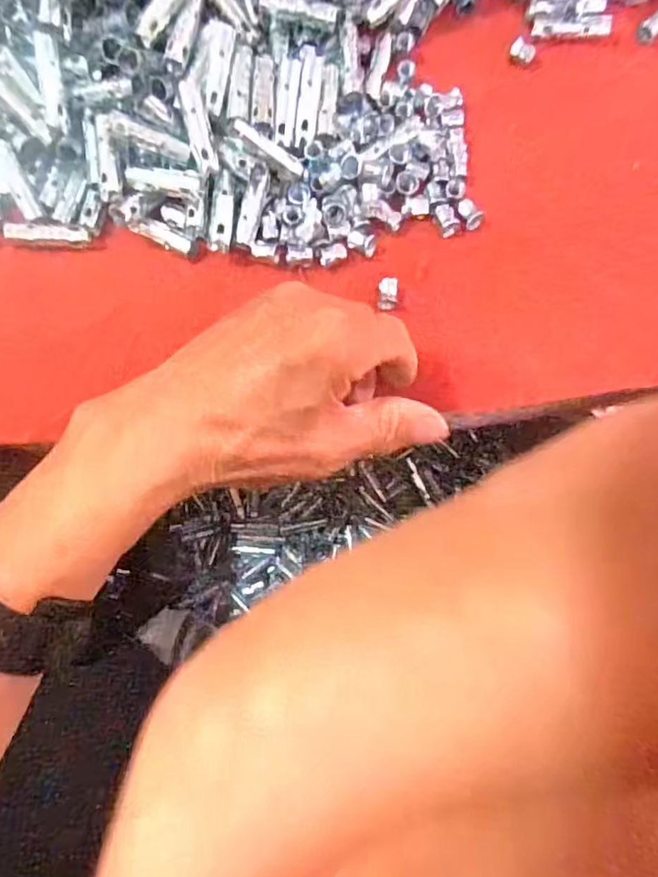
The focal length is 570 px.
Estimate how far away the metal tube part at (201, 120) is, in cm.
27.0
